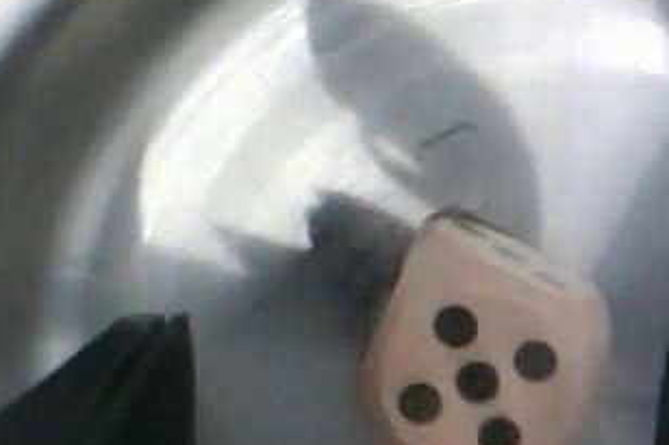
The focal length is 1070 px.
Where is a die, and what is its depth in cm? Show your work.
Location: (489, 341)
Edge pixels: (383, 309), (587, 407)
Span in the image = sqrt((587 - 383)^2 + (407 - 309)^2) = 226 px
Real span ≈ 2.9 cm
Depth = focal length * real span / span in the image = 1070 * 2.9 / 226 = 13.7 cm
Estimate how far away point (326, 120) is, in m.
0.17
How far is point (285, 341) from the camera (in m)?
0.17
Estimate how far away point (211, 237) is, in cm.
16.8
